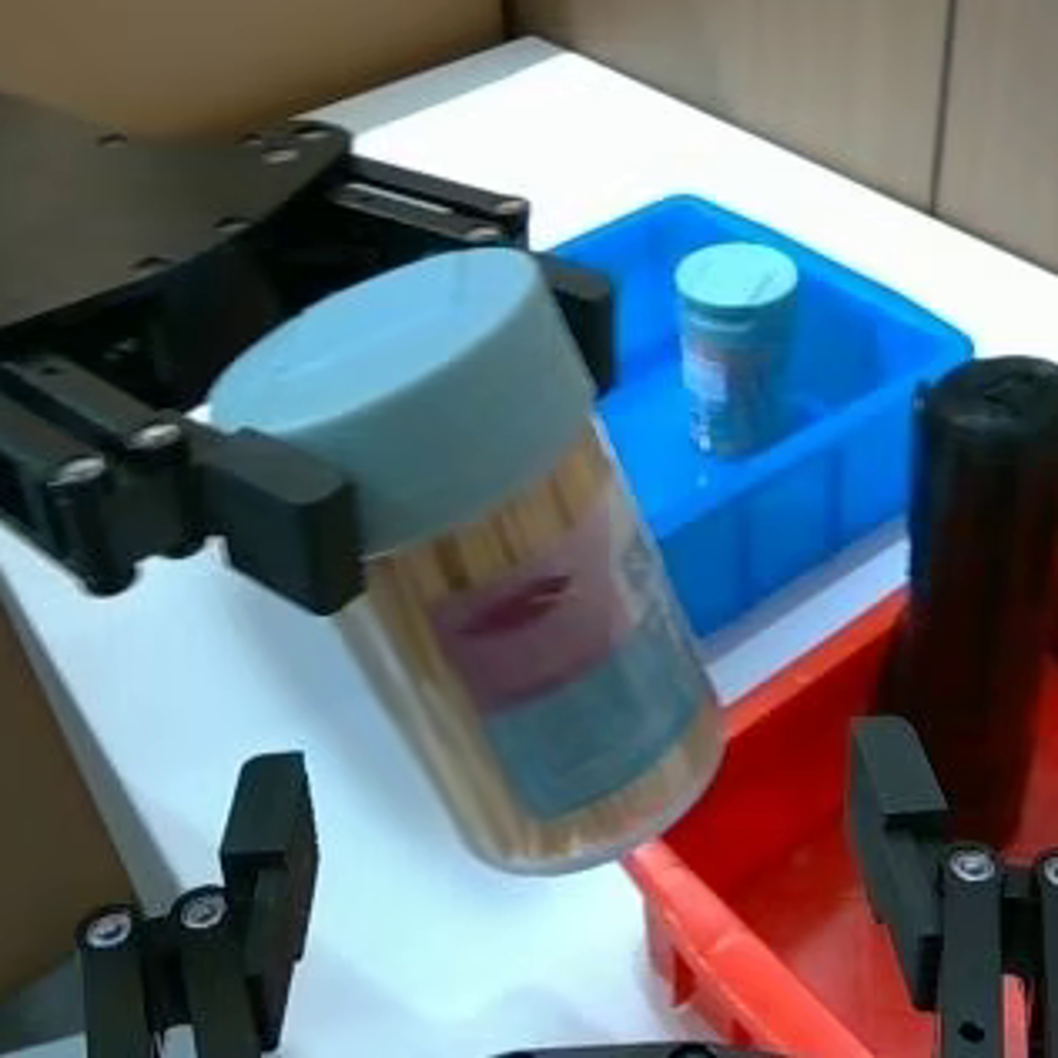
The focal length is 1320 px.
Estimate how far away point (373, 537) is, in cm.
16.4
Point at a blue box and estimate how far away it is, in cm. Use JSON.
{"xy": [744, 527], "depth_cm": 47.2}
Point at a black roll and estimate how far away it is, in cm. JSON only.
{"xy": [999, 420], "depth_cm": 32.0}
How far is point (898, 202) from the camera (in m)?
0.74
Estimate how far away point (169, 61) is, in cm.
83.5
